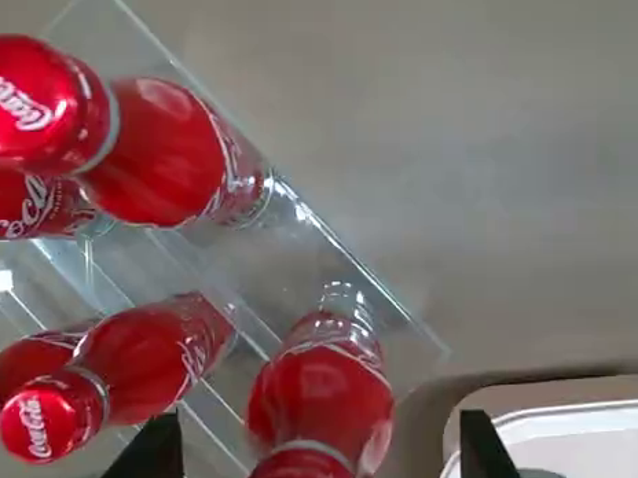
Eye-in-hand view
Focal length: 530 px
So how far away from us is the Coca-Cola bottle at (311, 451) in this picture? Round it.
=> 12 centimetres
